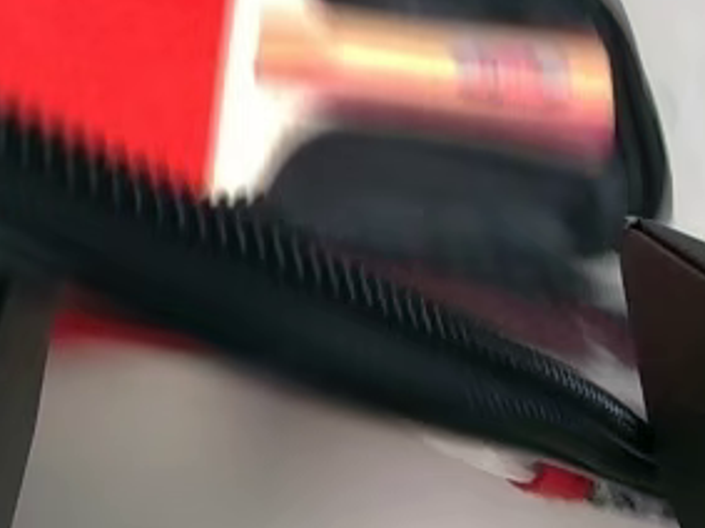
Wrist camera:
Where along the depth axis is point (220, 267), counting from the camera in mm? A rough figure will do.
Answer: 96
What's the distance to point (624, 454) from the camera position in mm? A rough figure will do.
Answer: 119
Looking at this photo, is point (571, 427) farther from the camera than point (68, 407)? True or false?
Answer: False.
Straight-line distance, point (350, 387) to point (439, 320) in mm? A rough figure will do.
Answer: 13
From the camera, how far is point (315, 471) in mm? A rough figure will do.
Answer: 235
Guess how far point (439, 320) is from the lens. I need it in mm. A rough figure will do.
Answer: 109
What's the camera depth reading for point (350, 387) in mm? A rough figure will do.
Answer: 104
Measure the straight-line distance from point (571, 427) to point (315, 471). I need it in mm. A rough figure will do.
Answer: 128
